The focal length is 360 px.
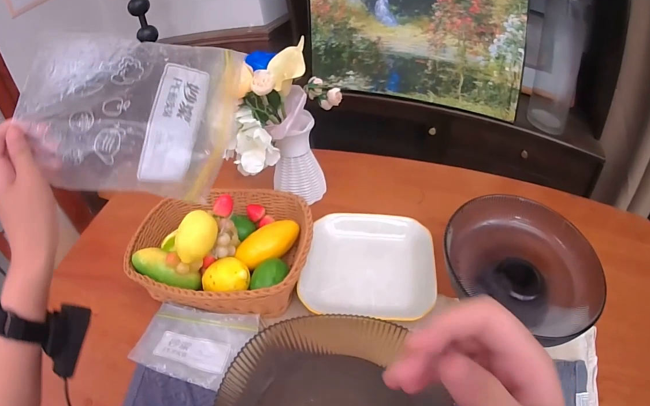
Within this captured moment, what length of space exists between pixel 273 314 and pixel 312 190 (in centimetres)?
25.7

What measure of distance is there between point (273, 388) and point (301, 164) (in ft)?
1.261

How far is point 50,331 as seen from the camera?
216 millimetres

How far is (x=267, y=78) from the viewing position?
48.0 centimetres

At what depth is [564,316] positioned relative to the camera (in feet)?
1.271

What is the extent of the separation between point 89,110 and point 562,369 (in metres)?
0.634

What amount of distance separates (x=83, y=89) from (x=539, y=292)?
0.575 metres

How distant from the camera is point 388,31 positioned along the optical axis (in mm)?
848

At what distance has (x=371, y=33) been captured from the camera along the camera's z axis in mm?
869

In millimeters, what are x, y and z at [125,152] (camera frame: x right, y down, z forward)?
(-174, -52, 280)

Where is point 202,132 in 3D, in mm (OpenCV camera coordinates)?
(-112, -69, 316)

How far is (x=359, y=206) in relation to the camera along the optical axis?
65.7 centimetres

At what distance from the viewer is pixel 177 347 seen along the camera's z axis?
1.438 feet

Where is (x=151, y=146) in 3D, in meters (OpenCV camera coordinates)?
(-0.154, -0.056, 0.292)

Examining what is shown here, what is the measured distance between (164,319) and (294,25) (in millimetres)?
877

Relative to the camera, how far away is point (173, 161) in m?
0.307

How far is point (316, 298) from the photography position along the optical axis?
1.622ft
